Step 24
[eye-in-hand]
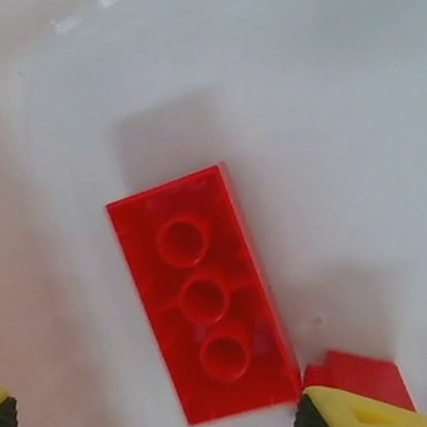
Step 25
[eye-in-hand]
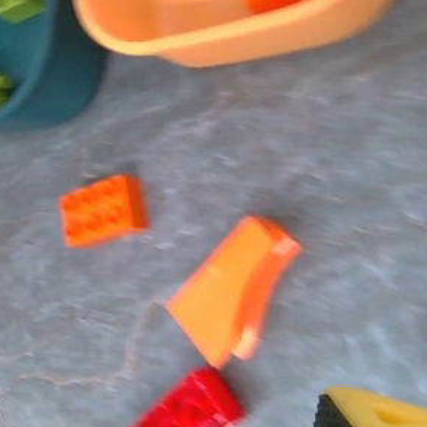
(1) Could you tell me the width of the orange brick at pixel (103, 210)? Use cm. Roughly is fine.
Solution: About 4 centimetres.
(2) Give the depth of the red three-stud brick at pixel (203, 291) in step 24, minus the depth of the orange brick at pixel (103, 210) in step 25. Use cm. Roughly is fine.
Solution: -18 centimetres.
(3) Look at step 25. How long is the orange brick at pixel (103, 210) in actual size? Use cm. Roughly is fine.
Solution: About 5 centimetres.
